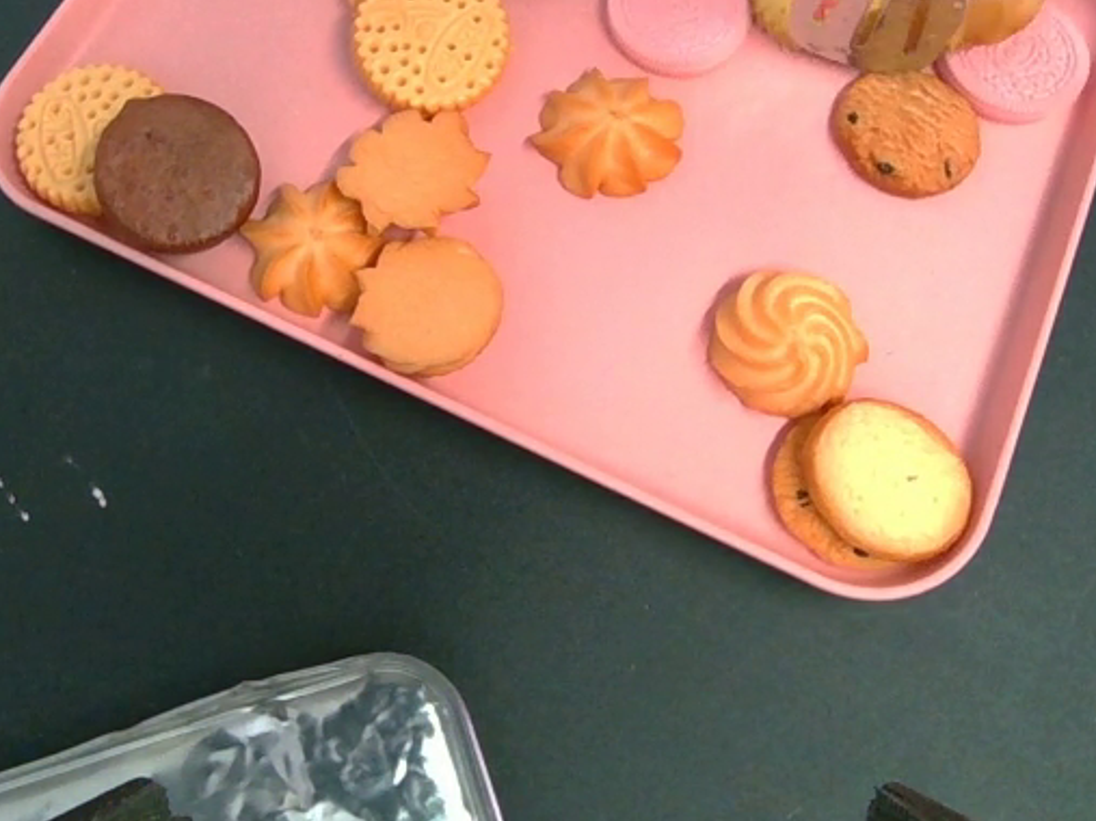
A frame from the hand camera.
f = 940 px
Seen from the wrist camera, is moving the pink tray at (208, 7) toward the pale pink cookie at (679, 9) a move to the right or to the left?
right
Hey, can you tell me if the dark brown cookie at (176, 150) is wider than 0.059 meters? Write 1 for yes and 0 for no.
0
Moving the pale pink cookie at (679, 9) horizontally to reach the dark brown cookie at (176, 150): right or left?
left
